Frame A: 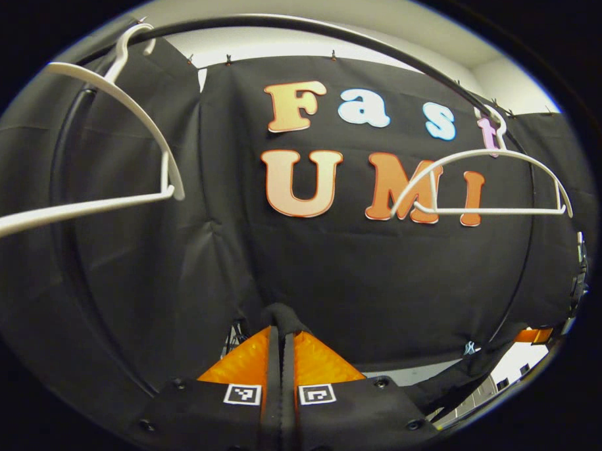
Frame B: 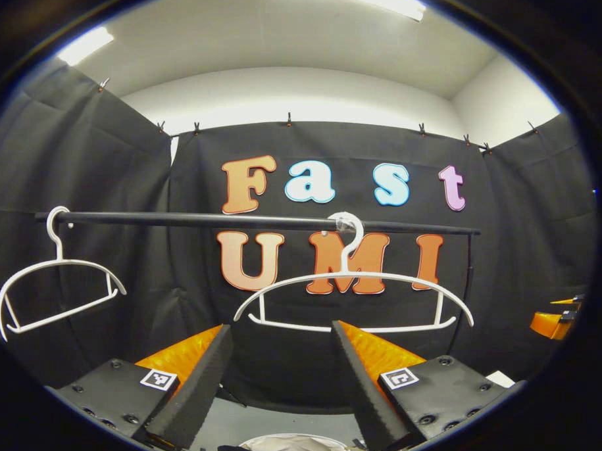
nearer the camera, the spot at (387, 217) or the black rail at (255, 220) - the black rail at (255, 220)
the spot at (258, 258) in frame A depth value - 98.6 cm
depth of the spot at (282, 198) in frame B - 97.5 cm
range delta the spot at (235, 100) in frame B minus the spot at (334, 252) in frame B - 15.0 cm
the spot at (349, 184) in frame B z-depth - 95.7 cm
